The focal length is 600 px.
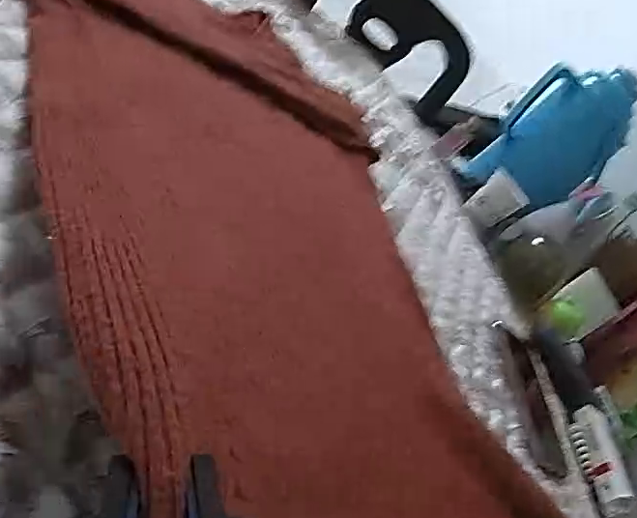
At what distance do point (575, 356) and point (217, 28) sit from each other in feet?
2.14

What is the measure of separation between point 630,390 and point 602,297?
17.3cm

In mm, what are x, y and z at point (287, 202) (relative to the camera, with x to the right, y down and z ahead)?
(-19, -36, 378)

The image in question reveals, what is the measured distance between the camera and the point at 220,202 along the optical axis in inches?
12.54

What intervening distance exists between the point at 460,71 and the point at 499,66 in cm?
155.7

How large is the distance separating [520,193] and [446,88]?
30.3cm

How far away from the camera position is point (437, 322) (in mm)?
492

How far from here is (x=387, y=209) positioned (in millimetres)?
571

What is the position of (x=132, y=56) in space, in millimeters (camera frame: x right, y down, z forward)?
(-115, -135, 361)

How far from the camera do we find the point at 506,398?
51.4cm

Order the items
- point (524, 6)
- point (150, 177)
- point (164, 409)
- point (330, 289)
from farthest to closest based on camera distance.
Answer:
point (524, 6) → point (330, 289) → point (150, 177) → point (164, 409)

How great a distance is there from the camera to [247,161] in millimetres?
376

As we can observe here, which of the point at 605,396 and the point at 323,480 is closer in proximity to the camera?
the point at 323,480

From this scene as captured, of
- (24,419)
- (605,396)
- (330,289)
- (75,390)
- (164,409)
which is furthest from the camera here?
(605,396)

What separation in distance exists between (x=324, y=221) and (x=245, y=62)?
0.16 metres

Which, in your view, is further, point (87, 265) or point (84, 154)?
point (84, 154)

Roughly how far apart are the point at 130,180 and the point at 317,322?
0.12 m

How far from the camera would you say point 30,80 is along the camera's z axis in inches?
10.65

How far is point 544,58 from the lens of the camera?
239.6 centimetres

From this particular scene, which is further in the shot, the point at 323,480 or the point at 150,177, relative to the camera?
the point at 150,177

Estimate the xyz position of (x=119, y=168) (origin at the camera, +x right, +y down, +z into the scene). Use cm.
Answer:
(-9.2, -4.4, 26.6)

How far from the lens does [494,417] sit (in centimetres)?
47.3

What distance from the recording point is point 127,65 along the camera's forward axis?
0.35 m
